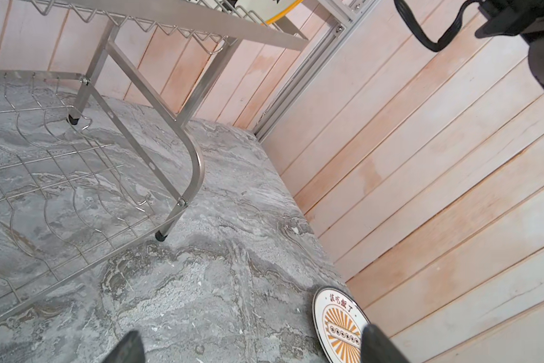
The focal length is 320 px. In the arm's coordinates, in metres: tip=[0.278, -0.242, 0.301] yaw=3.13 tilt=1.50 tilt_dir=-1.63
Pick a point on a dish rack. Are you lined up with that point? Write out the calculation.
Dish rack: pixel (8, 160)
Going straight down, the gripper lands: below the picture
Error right in the picture ~ -0.179 m
Error up in the picture ~ 0.283 m
Picture right, in the arm's axes = (cos(yaw), sin(yaw)) = (cos(3.13), sin(3.13)) = (-1.000, 0.012)
Picture up, in the arm's axes = (-sin(yaw), cos(yaw)) = (-0.012, -1.000)
Move = error right * picture right + error up * picture up = -0.179 * (-1.000, 0.012) + 0.283 * (-0.012, -1.000) = (0.176, -0.285) m
New position = tip + move = (0.278, -0.242) + (0.176, -0.285) = (0.454, -0.527) m
Length of the move = sqrt(0.176**2 + (-0.285)**2) = 0.335 m
Lined up (within 0.02 m)? 0.335 >= 0.02, so no
